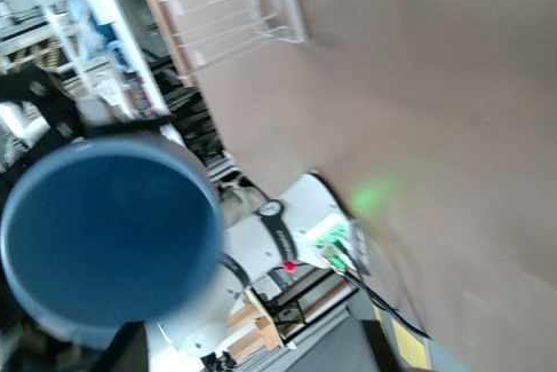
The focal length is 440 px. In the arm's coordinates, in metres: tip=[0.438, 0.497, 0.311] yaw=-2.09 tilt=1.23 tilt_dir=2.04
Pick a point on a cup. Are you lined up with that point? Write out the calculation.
Cup: pixel (109, 242)
Where the gripper would land if it went straight down: right of the image
Offset right in the image ≈ -0.078 m
Offset up in the image ≈ -0.024 m
Image right, in the arm's axes = (cos(yaw), sin(yaw)) = (cos(-2.09), sin(-2.09)) = (-0.496, -0.868)
Image up, in the arm's axes = (-sin(yaw), cos(yaw)) = (0.868, -0.496)
Move = offset right × image right + offset up × image up = -0.078 × (-0.496, -0.868) + (-0.024) × (0.868, -0.496) = (0.018, 0.080) m
Goal = tip + move = (0.438, 0.497) + (0.018, 0.080) = (0.456, 0.577) m
Distance to move = √(0.018² + 0.080²) = 0.082 m
Lined up (within 0.02 m)? 0.082 ≥ 0.02, so no
